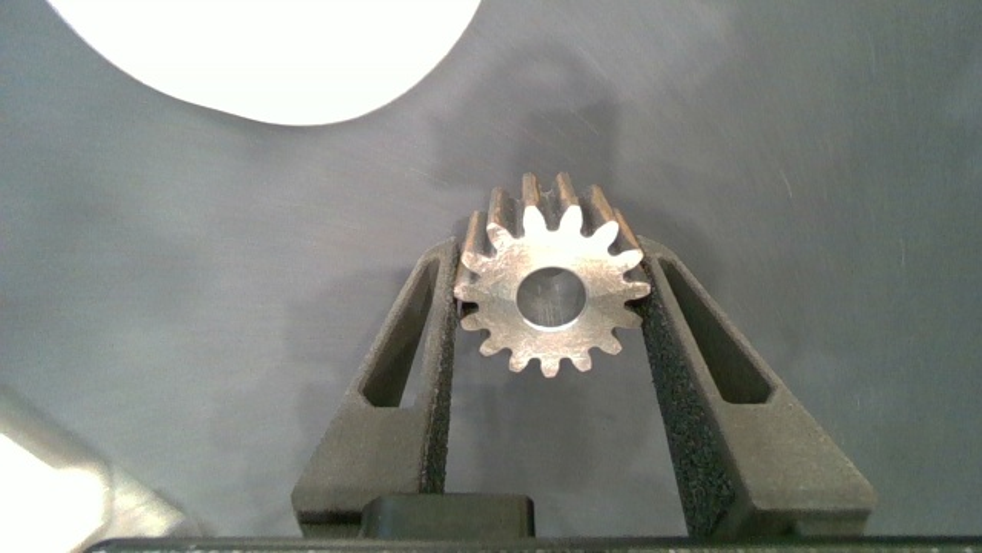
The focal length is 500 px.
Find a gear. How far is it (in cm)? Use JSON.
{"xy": [547, 286], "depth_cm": 10.9}
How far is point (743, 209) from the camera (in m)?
0.163
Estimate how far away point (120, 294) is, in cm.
19.7
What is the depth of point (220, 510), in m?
0.224
